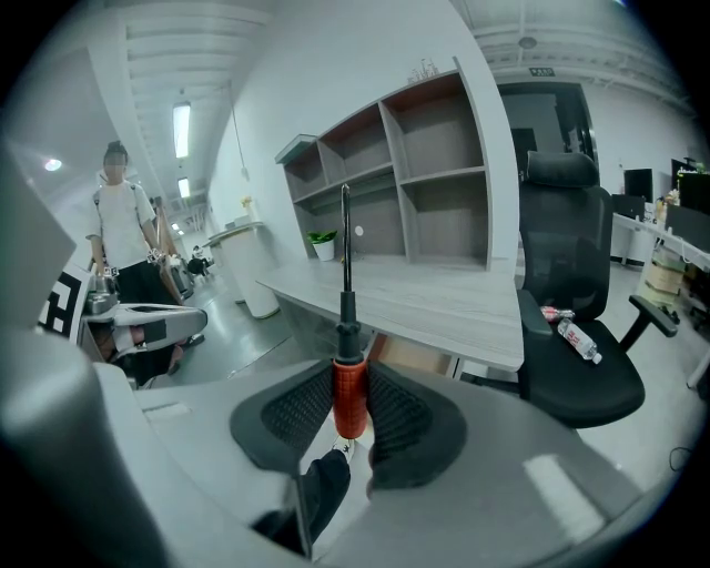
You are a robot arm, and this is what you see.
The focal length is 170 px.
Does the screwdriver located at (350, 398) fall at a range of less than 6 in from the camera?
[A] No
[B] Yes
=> B
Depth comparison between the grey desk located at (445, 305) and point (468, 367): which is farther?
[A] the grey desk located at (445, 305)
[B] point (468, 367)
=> B
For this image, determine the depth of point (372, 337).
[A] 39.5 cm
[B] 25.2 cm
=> A
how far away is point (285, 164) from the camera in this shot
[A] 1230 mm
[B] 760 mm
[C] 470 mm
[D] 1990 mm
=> B
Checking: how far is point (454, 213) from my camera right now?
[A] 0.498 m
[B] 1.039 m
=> A
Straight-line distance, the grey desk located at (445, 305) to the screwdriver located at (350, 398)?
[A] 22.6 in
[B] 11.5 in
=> B
